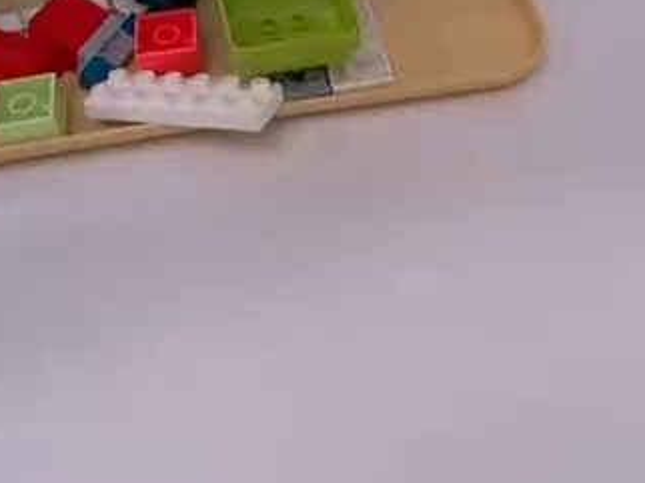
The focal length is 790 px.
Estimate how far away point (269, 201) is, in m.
0.381
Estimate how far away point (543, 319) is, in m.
0.343
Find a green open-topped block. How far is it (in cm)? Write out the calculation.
Location: (289, 11)
Endpoints: (223, 19), (350, 0)
Apparent size = √((350 − 223)² + (19 − 0)²) = 128 px
Physical size ≈ 6.6 cm
Distance = focal length × physical size / apparent size = 790 × 6.6 / 128 = 40.7 cm
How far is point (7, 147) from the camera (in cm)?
38.6
